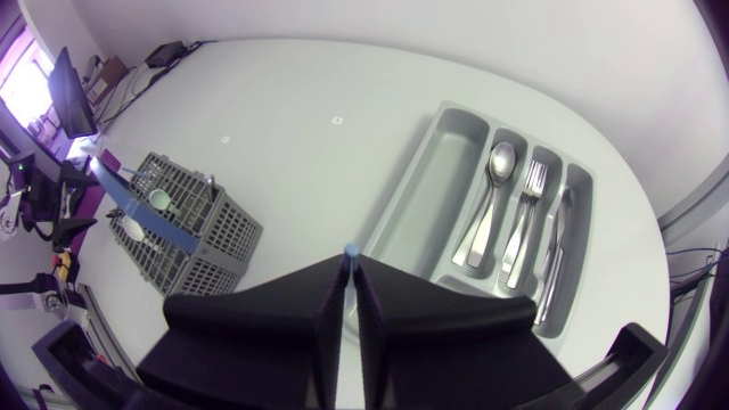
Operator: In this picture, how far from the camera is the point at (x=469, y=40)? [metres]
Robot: 0.446 metres
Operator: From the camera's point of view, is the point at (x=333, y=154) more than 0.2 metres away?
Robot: Yes
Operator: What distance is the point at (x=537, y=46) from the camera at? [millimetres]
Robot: 366 millimetres
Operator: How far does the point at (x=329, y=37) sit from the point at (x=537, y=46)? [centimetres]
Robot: 51.3 centimetres
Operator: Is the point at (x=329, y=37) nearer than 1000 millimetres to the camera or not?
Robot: Yes
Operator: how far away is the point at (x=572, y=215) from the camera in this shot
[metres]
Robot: 0.293 metres
